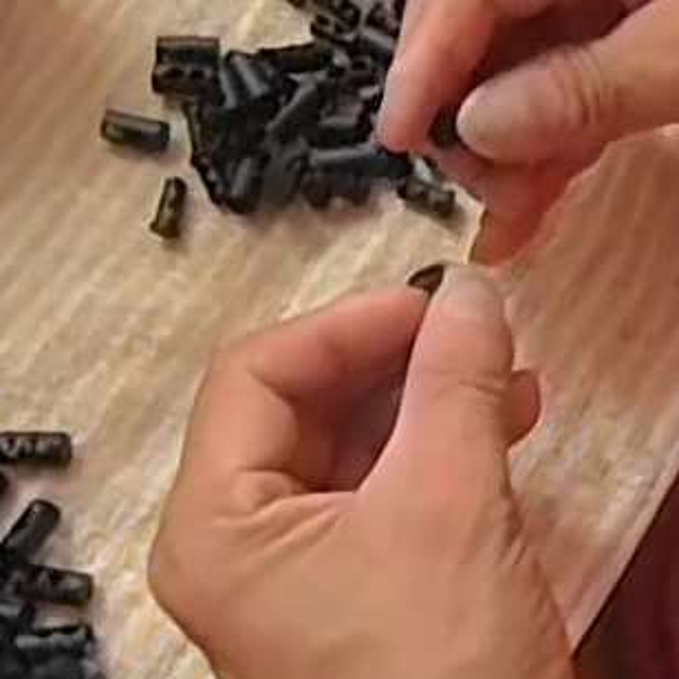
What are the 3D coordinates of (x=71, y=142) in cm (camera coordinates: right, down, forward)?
(-7.8, -5.8, 39.2)

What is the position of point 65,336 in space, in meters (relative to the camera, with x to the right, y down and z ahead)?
(-0.075, -0.001, 0.368)

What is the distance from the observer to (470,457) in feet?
0.853

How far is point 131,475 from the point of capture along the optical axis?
0.355 meters

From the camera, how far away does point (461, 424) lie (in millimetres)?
265

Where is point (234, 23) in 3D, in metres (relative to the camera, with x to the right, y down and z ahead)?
(-0.031, -0.095, 0.395)

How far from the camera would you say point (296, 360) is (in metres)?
0.280

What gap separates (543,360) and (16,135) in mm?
169

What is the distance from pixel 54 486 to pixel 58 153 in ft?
0.331

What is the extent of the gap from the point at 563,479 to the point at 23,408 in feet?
0.480

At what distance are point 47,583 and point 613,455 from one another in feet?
0.491

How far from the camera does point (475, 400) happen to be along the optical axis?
10.62 inches

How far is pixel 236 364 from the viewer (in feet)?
0.913

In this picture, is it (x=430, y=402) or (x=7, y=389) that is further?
(x=7, y=389)

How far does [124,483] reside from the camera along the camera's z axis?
13.92 inches

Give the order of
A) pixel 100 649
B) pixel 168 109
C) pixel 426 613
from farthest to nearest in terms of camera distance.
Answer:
pixel 168 109 → pixel 100 649 → pixel 426 613

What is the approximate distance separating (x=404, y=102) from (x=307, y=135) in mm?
80

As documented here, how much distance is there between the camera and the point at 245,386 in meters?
0.276

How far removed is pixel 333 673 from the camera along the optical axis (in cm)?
25.1

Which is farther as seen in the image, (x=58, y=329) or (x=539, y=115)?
(x=58, y=329)

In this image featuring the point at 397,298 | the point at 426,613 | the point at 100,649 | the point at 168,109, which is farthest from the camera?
the point at 168,109

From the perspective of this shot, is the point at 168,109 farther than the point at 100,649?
Yes

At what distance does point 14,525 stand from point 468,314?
0.460ft
